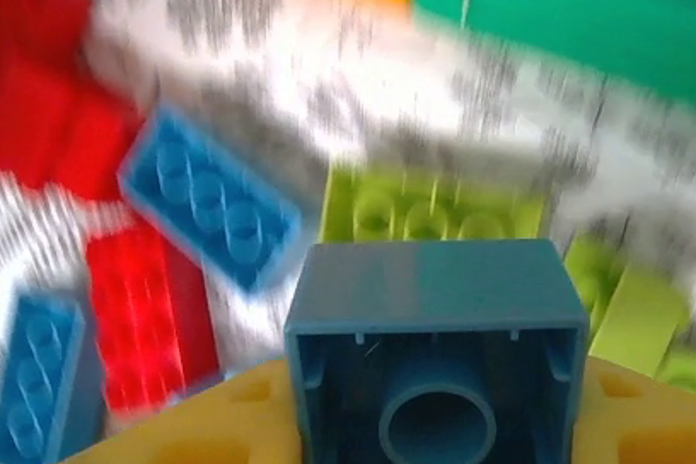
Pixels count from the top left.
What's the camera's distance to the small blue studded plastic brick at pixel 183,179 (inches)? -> 9 in
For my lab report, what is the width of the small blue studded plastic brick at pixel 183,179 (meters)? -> 0.03 m
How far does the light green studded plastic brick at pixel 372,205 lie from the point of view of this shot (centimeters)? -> 20 cm
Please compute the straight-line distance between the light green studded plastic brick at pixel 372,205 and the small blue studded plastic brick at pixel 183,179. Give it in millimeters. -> 68 mm
